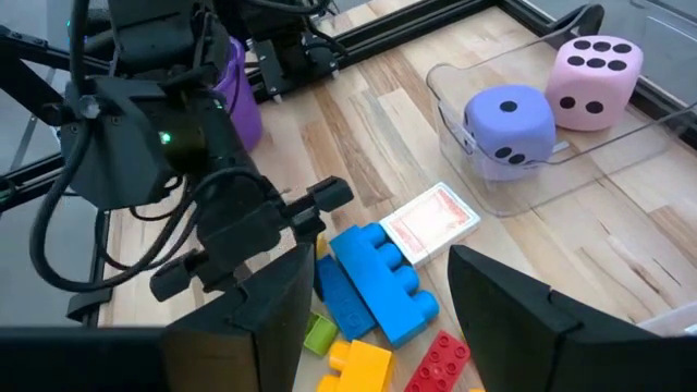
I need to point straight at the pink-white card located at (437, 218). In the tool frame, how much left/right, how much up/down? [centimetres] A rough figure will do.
9 to the right; 10 down
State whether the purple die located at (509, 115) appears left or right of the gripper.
right
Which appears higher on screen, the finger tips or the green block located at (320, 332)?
the finger tips
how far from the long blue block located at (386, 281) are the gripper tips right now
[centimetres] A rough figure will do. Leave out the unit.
25
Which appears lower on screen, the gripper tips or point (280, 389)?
point (280, 389)
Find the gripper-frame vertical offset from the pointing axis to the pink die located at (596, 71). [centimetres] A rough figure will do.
5 up
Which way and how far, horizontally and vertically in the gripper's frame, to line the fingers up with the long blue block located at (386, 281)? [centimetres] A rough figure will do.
3 to the right; 15 down
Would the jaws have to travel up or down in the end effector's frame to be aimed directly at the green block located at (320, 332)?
down
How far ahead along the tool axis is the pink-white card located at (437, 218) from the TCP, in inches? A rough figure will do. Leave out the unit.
10
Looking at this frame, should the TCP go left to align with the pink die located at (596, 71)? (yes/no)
no
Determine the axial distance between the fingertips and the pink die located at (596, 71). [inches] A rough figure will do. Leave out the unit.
12
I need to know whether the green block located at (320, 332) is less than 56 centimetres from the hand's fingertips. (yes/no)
yes
